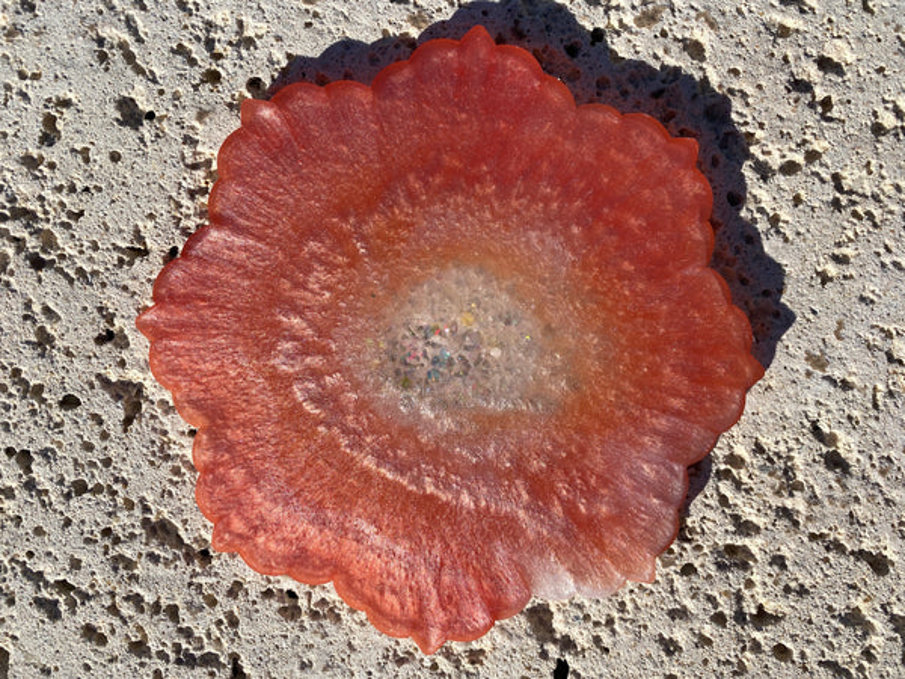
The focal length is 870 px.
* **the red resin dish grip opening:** 100 mm
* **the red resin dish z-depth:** 157 mm
